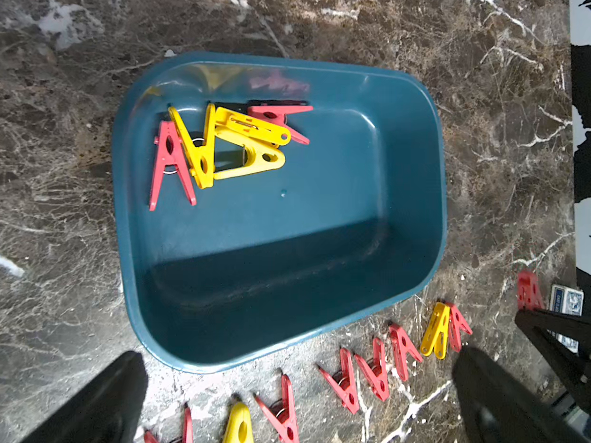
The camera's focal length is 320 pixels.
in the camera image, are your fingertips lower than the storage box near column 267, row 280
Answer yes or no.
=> yes
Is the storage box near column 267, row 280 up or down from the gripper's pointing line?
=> down
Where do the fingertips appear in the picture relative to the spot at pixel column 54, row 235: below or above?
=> below
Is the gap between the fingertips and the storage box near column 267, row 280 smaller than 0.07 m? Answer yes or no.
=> no
